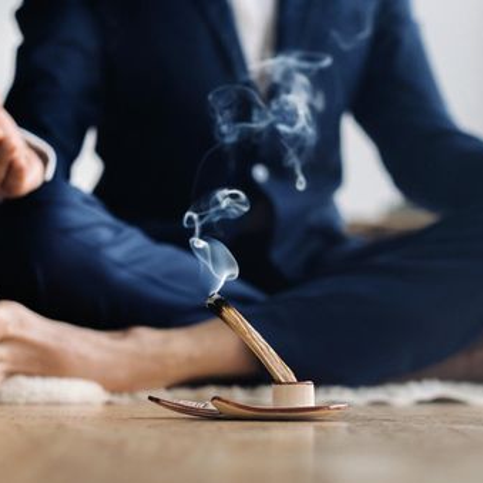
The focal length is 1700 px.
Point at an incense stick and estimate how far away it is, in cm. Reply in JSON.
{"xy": [251, 339], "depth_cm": 141.2}
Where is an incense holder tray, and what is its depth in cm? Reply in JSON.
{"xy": [248, 409], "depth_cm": 141.7}
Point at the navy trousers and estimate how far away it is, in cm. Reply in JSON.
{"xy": [317, 309], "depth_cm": 191.1}
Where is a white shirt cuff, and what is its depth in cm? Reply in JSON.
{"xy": [39, 150], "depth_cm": 182.2}
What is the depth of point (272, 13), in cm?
202.1
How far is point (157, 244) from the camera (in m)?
1.93
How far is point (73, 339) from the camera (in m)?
1.77
